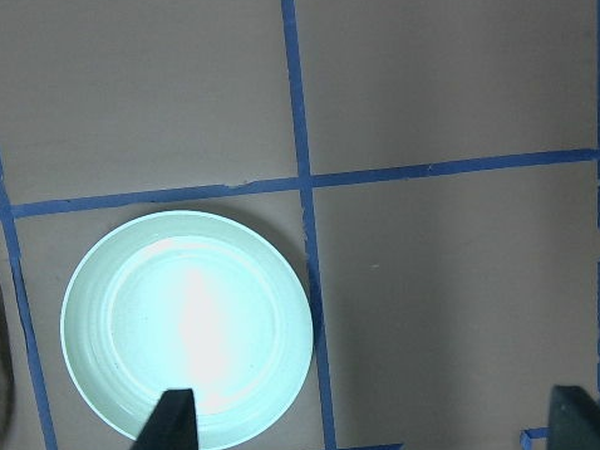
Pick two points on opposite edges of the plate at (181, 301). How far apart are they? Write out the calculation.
Physical span ≈ 19.8 cm
Edge pixels: (63, 305), (311, 351)
Span in pixels = sqrt((311 - 63)^2 + (351 - 305)^2) = 252 px
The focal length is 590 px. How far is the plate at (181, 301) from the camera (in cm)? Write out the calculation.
Distance = focal length * physical span / span in pixels = 590 * 19.8 / 252 = 46.4 cm
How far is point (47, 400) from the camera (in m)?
0.493
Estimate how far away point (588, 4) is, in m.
0.445
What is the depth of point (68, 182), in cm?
45.8
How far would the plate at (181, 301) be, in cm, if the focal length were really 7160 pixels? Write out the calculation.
Distance = focal length * physical span / span in pixels = 7160 * 19.8 / 252 = 562.6 cm
